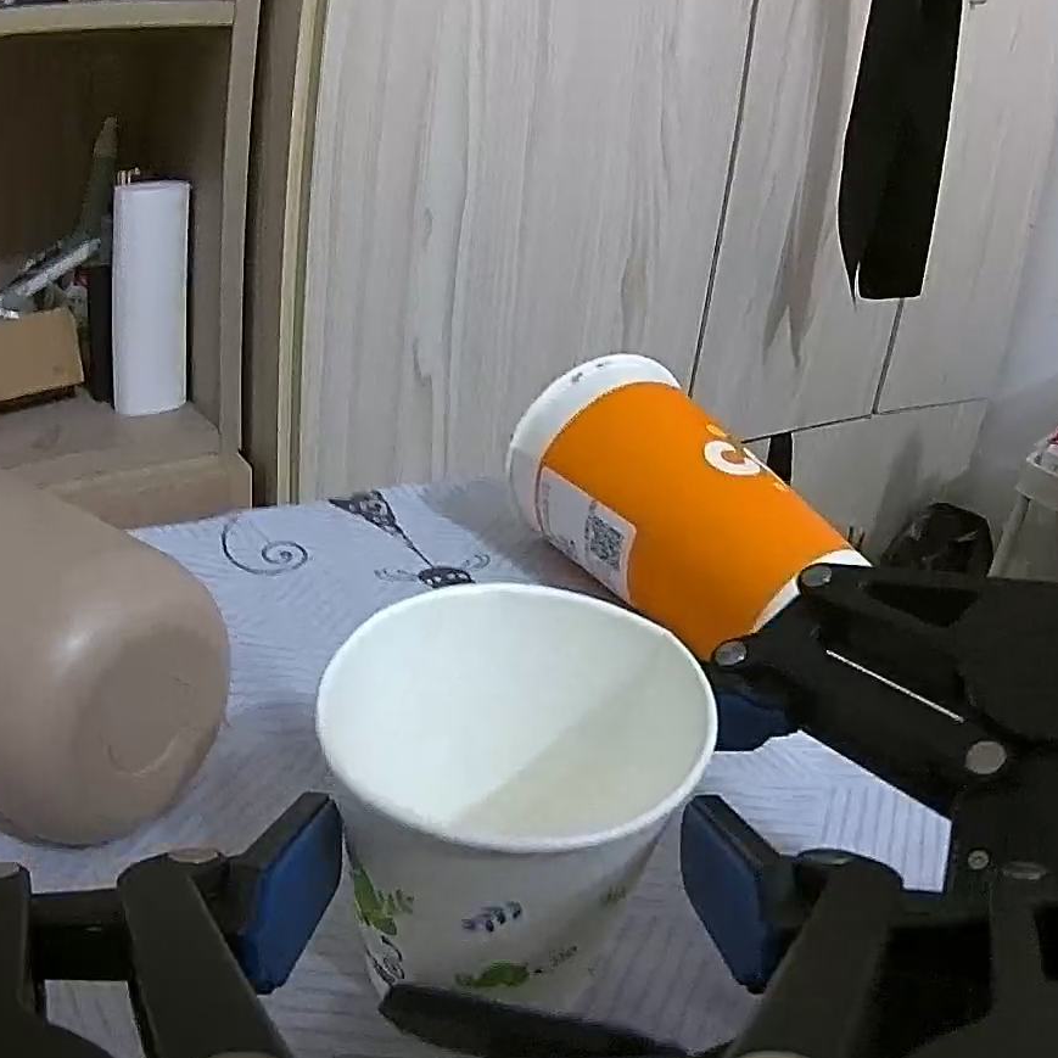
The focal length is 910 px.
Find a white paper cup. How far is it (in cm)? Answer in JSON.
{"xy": [514, 742], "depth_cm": 18.0}
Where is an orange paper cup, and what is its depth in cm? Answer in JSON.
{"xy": [628, 477], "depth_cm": 31.4}
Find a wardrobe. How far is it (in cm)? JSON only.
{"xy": [582, 121], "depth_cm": 61.4}
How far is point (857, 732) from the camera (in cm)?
16.3
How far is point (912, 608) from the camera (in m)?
0.177
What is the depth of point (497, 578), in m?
0.353
